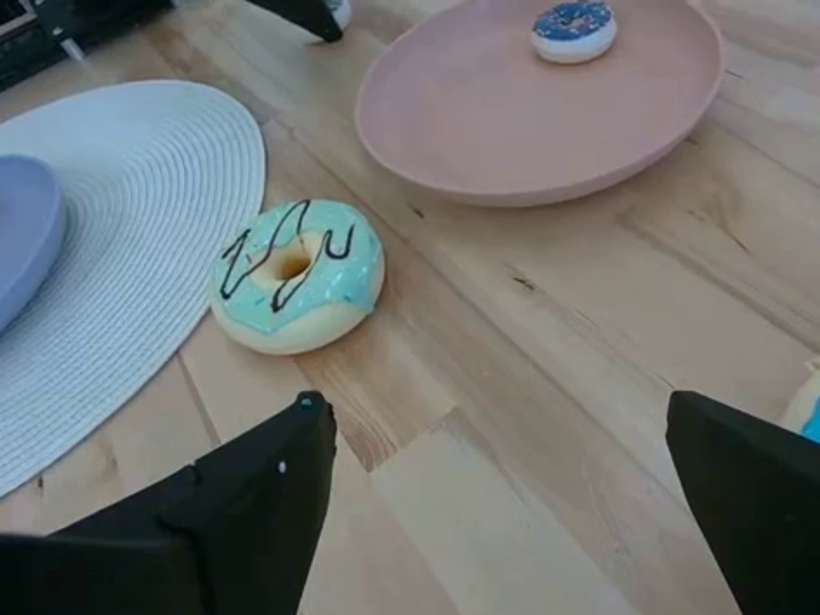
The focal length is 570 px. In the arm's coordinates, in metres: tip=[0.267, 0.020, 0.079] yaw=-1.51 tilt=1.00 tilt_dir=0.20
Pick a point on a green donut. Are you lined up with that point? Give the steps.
Green donut: pixel (297, 271)
Going straight down, the gripper lands at: (540, 536)
Gap right in the image ~ -0.101 m
Gap up in the image ~ 0.119 m
Image right, in the arm's axes = (cos(yaw), sin(yaw)) = (cos(-1.51), sin(-1.51)) = (0.061, -0.998)
Image up, in the arm's axes = (-sin(yaw), cos(yaw)) = (0.998, 0.061)
Move = gap right * image right + gap up * image up = -0.101 * (0.061, -0.998) + 0.119 * (0.998, 0.061) = (0.113, 0.108) m
Target = tip + move = (0.267, 0.020) + (0.113, 0.108) = (0.380, 0.128) m
Length of the move = sqrt(0.113**2 + 0.108**2) = 0.156 m
Lined up (within 0.02 m)? 0.156 >= 0.02, so no
